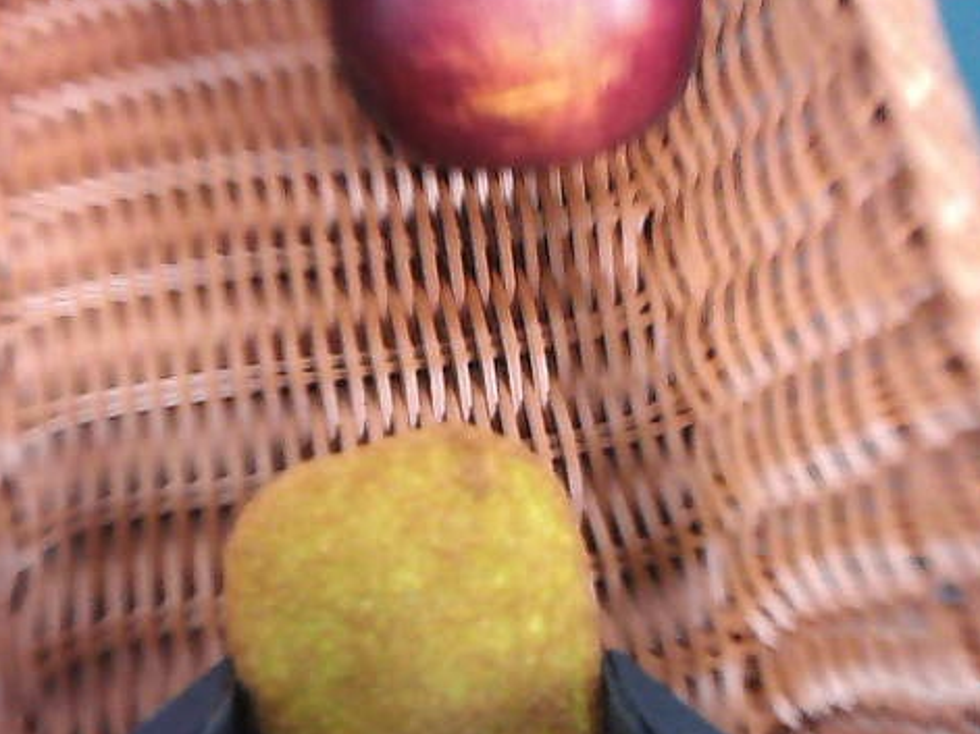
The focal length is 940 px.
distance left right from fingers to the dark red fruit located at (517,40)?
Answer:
Right: 0.014 m
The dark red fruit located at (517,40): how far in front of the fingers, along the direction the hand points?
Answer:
0.060 m
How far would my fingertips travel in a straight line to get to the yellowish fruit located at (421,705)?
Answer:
0.019 m
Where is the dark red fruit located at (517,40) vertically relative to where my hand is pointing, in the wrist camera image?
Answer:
Up: 0.080 m
